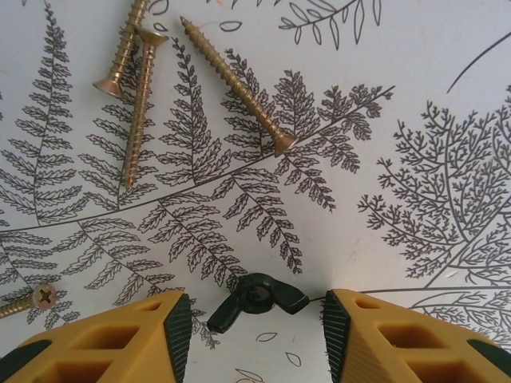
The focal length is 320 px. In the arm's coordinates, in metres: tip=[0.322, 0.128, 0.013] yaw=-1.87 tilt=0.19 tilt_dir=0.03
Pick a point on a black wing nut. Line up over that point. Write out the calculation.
Black wing nut: at (257, 300)
Spot straight below the gripper: (258, 305)
Offset right in the picture ≈ 0.000 m
Offset up in the picture ≈ 0.002 m
Picture right, in the arm's axes = (cos(yaw), sin(yaw)) = (cos(-1.87), sin(-1.87)) = (-0.295, -0.956)
Picture up, in the arm's axes = (-sin(yaw), cos(yaw)) = (0.956, -0.295)
Move = offset right · picture right + offset up · picture up = 0.000 · (-0.295, -0.956) + 0.002 · (0.956, -0.295) = (0.002, -0.001) m
Target = tip + move = (0.322, 0.128) + (0.002, -0.001) = (0.324, 0.127) m
Length of the move = √(0.002² + (-0.001)²) = 0.002 m
Lined up to begin with (within 0.02 m)? 0.002 < 0.02, so yes
